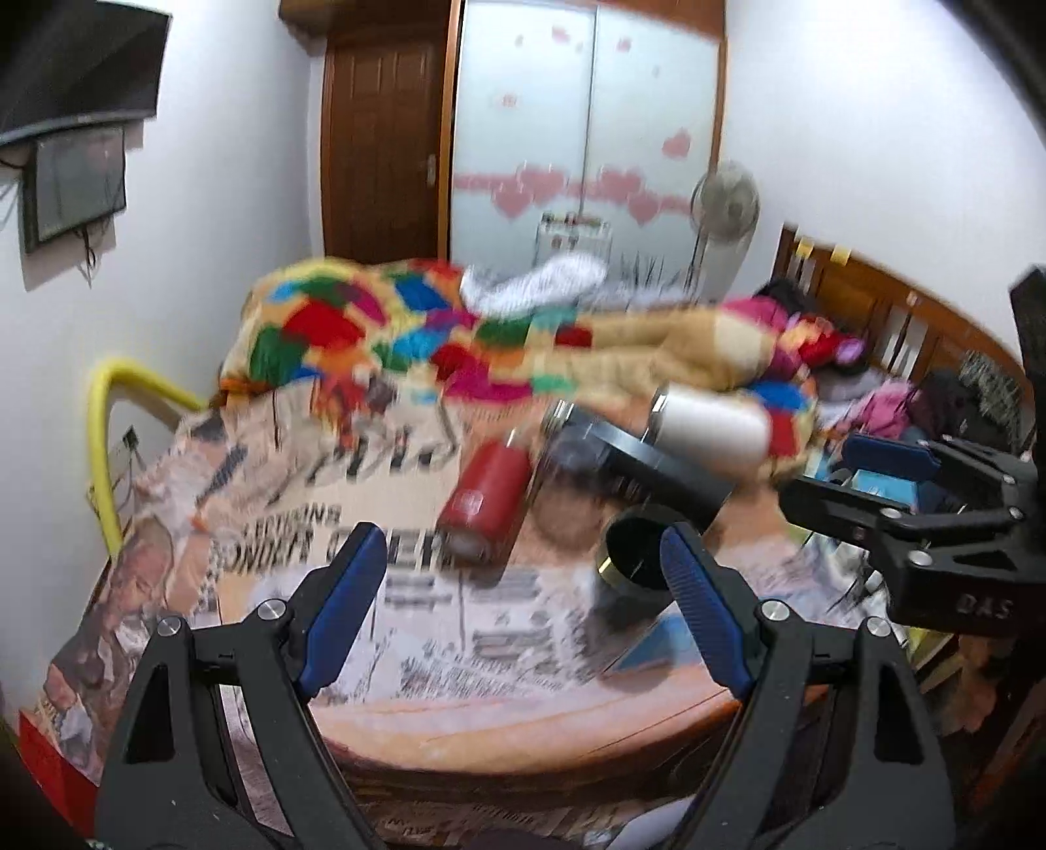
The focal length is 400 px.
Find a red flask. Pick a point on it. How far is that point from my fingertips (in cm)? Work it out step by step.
Where the fingertips would meet: at (523, 526), depth ≈ 13.1 cm
Red flask: at (481, 512), depth ≈ 31.7 cm
Ahead = object depth − fingertip depth = 31.7 − 13.1 = 18.6 cm
Right of the fingertips ≈ -3.4 cm
Down from the fingertips ≈ 3.8 cm
Straight-line distance = √(ahead² + right² + down²) = √(18.6² + (-3.4)² + 3.8²) = 19.3 cm
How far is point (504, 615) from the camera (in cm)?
30.1
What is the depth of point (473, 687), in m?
0.249
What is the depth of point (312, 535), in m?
0.347
